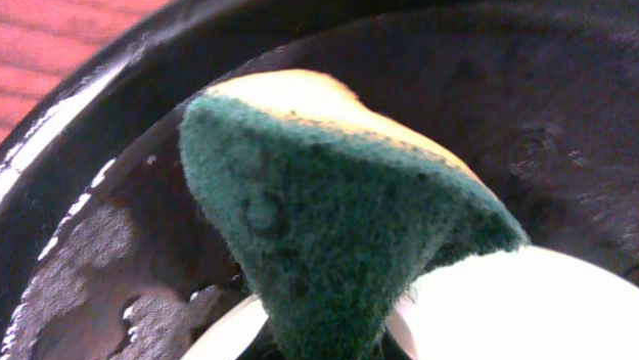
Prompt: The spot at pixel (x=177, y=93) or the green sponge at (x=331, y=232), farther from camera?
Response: The spot at pixel (x=177, y=93).

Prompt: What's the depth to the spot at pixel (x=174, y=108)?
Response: Approximately 0.10 meters.

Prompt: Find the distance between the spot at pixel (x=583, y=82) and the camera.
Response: Approximately 0.10 meters.

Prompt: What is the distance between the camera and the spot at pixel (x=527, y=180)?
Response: Approximately 0.10 meters.

